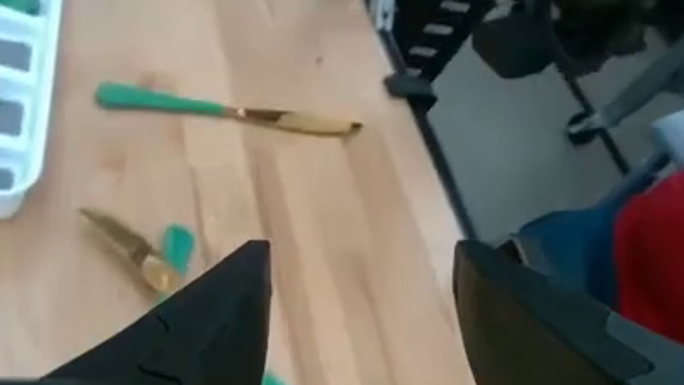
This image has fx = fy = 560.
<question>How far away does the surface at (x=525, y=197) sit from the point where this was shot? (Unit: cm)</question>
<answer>The depth is 185.9 centimetres.</answer>
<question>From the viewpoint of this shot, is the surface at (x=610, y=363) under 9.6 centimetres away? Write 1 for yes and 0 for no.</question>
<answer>1</answer>
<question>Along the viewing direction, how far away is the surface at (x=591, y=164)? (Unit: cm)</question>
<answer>I'd estimate 211.8 centimetres.</answer>
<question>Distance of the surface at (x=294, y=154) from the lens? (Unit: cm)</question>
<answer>Around 47.3 centimetres.</answer>
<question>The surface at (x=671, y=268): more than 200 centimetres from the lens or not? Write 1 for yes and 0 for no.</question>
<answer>0</answer>
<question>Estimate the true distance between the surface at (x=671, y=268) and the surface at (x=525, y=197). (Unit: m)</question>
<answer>Straight line: 1.114 metres.</answer>
